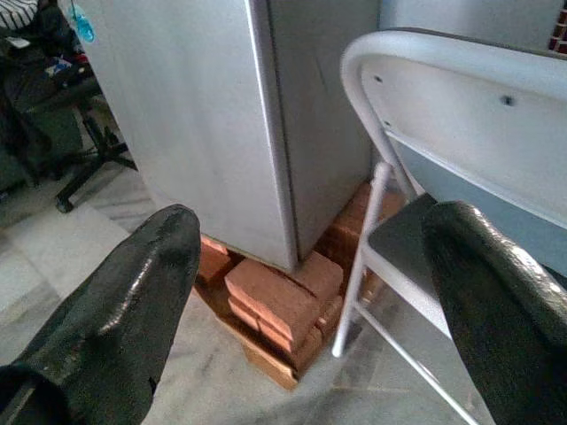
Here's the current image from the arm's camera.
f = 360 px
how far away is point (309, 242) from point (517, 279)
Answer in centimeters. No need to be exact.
76
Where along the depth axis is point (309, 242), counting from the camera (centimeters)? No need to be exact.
82
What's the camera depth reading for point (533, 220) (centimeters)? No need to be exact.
35
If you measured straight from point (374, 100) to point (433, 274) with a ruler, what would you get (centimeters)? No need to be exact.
31
